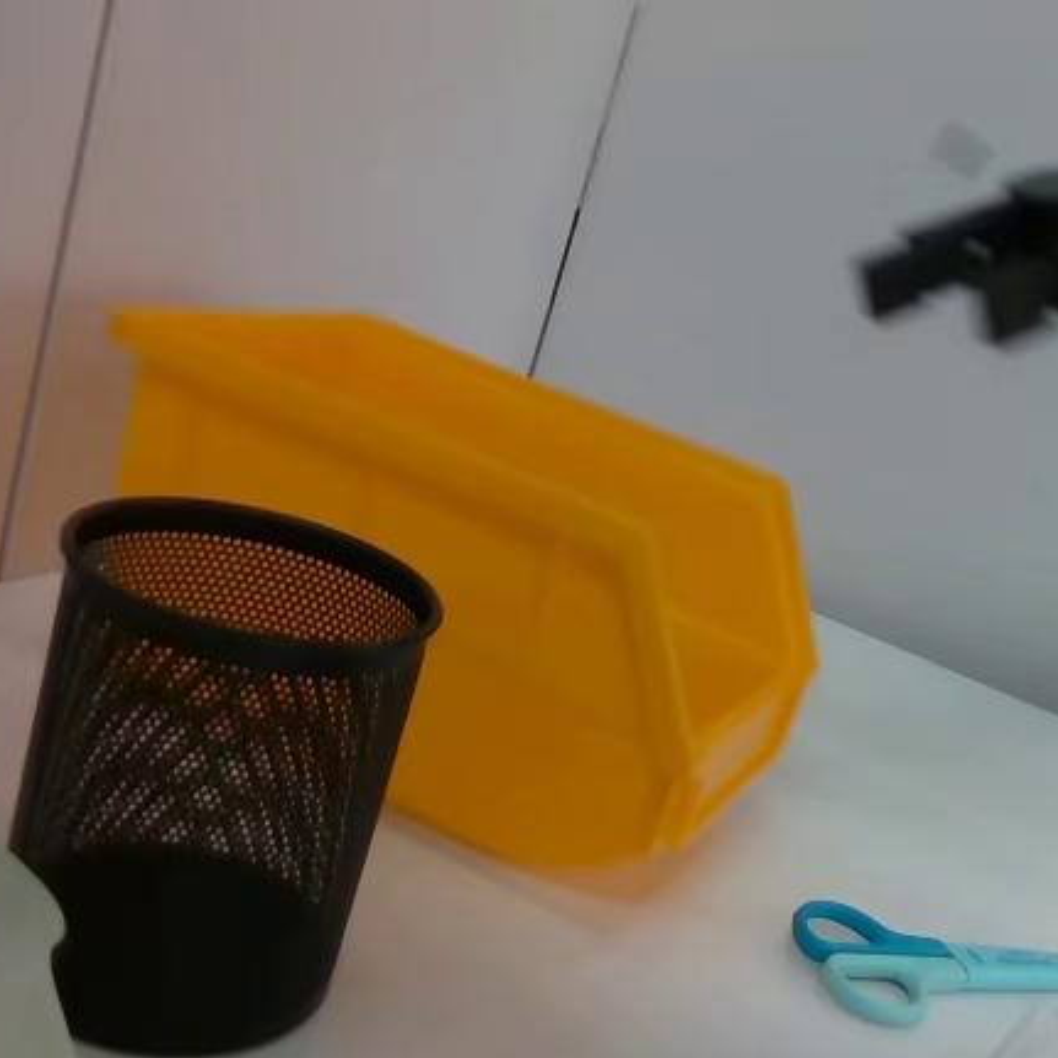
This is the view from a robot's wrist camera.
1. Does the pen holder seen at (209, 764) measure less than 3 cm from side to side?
No
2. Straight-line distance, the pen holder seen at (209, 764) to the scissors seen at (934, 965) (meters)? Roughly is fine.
0.25 m
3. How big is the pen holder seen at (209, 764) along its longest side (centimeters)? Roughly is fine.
13 cm
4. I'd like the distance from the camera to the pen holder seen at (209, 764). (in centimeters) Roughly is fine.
31 cm
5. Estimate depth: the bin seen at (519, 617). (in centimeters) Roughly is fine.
43 cm
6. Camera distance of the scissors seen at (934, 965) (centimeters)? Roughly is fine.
47 cm
